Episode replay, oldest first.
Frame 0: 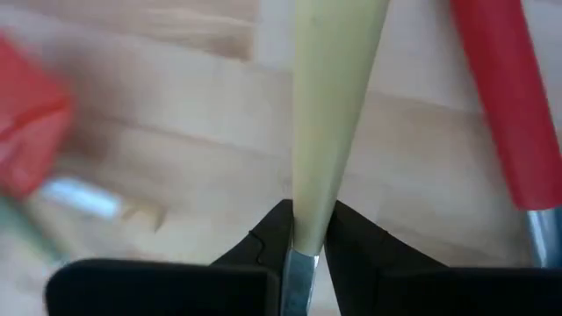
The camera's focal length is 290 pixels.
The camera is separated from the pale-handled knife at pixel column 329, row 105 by 6.1 cm.
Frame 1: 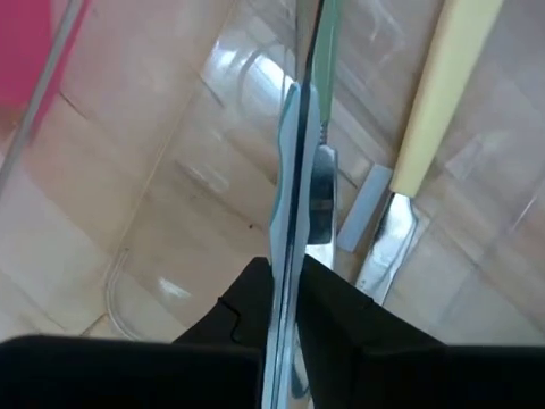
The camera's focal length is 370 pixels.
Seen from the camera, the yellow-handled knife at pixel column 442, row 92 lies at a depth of 14.8 cm.
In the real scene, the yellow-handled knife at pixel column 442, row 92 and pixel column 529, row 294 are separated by 10.0 cm, point to point.
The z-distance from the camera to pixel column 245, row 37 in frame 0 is 13.0 cm.
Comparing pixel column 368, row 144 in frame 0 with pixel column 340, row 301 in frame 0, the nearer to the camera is pixel column 340, row 301 in frame 0.
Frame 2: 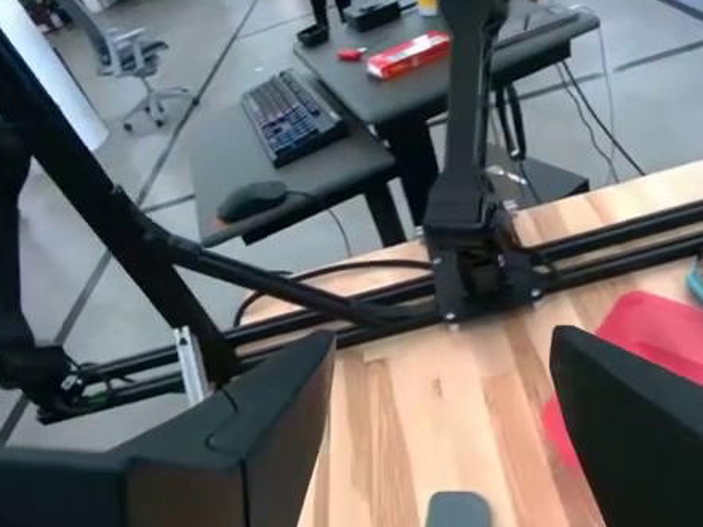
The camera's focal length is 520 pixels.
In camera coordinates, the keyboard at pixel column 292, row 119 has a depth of 107.2 cm.
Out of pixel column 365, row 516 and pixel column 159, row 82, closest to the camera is pixel column 365, row 516.
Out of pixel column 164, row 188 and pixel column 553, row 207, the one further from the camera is pixel column 164, row 188.
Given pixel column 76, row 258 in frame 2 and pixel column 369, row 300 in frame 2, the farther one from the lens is pixel column 76, row 258 in frame 2.
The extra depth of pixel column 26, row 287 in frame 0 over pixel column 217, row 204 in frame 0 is 7.9 cm.
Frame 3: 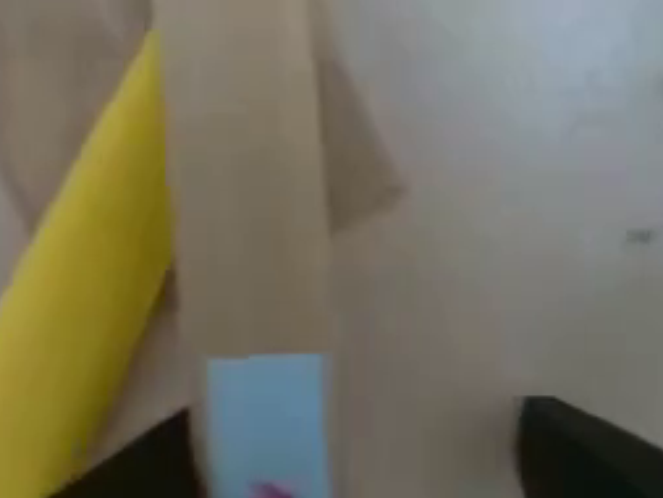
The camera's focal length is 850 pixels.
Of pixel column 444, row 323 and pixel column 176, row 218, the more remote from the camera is pixel column 444, row 323.
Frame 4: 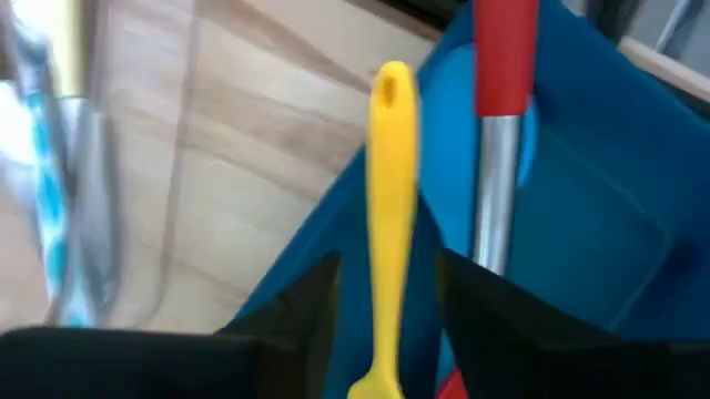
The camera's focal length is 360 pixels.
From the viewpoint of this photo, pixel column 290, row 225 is 19.8 cm away.
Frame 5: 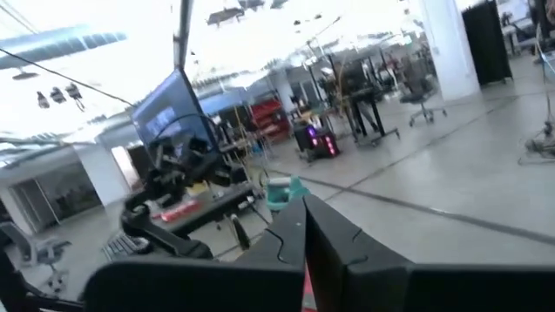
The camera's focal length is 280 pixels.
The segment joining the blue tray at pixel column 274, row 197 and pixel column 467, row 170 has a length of 286.2 cm.
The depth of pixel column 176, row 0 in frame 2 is 599.7 cm.
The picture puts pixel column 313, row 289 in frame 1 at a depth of 8.2 cm.
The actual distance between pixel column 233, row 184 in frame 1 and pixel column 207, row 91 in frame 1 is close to 4.2 cm.
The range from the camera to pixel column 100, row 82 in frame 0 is 15.4 cm.
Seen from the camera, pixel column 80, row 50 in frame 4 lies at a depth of 18.1 cm.
